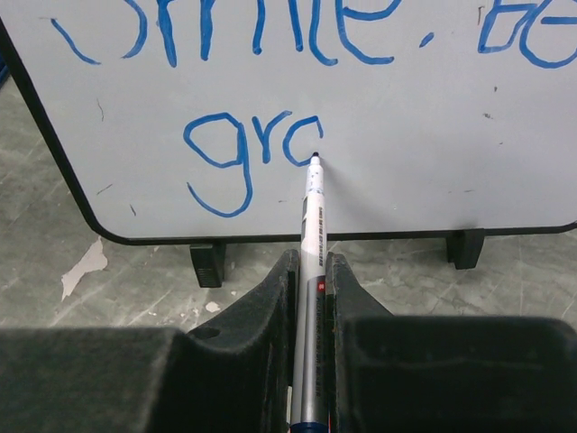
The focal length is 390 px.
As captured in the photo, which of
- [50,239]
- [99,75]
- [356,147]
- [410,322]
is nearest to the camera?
[410,322]

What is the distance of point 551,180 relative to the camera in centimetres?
20.4

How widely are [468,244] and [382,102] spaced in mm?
108

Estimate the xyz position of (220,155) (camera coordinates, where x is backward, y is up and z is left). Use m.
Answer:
(-0.198, 0.030, 0.033)

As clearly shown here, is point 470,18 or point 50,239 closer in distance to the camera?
point 470,18

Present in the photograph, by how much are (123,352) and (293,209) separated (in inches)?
7.32

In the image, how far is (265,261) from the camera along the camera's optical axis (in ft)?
0.842

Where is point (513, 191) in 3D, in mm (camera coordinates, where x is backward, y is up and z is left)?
(-209, 14, -128)

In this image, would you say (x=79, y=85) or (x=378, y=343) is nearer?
(x=378, y=343)

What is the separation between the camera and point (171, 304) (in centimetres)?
25.1

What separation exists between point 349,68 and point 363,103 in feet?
0.059

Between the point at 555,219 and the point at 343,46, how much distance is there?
171 millimetres

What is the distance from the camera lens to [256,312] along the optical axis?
90mm

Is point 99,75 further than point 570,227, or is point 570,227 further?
point 570,227

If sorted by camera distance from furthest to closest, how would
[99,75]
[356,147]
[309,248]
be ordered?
[356,147]
[99,75]
[309,248]

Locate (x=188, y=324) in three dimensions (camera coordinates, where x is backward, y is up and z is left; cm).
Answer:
(-24.9, -6.6, 6.0)

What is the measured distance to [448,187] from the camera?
0.682ft

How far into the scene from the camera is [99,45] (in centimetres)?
16.5

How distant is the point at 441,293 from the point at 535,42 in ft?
0.517

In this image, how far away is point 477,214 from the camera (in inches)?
8.68

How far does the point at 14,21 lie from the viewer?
0.160 metres

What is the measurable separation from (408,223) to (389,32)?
0.110 m

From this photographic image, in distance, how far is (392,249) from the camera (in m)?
0.257
